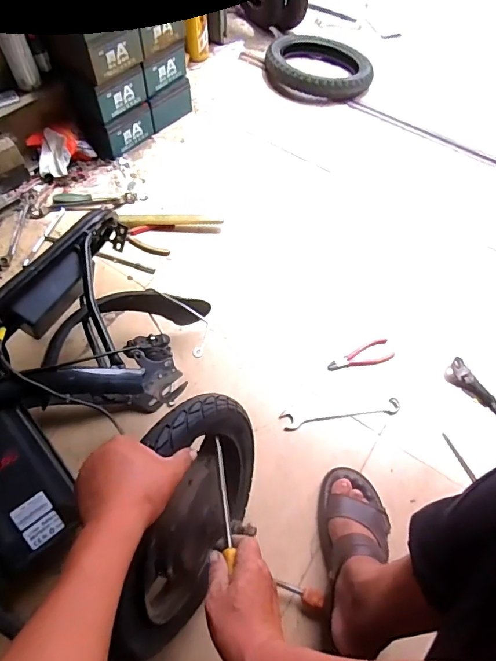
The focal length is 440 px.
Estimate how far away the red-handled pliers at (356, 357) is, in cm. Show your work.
Opposite edges: (331, 371), (392, 351)
Real size parallel to the image plane: about 13.5 cm
Apparent size = sqrt((392 - 331)^2 + (371 - 351)^2) = 64 px
Distance from the camera = focal length * real size / apparent size = 440 * 13.5 / 64 = 92.8 cm
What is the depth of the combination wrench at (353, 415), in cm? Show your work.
Opposite edges: (280, 419), (400, 405)
Real size parallel to the image plane: about 24.0 cm
Apparent size = sqrt((400 - 280)^2 + (419 - 405)^2) = 121 px
Distance from the camera = focal length * real size / apparent size = 440 * 24.0 / 121 = 87.3 cm
